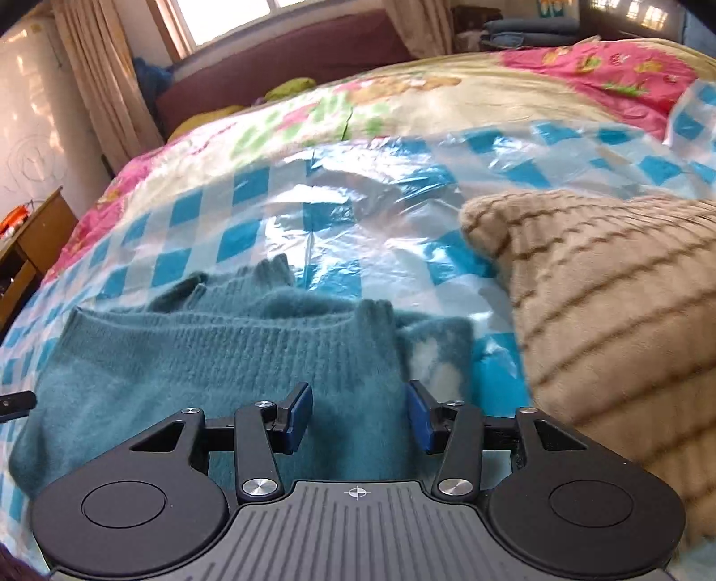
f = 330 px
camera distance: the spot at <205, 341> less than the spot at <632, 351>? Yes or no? No.
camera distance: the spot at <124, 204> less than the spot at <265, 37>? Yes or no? Yes.
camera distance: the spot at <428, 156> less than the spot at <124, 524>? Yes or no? No.
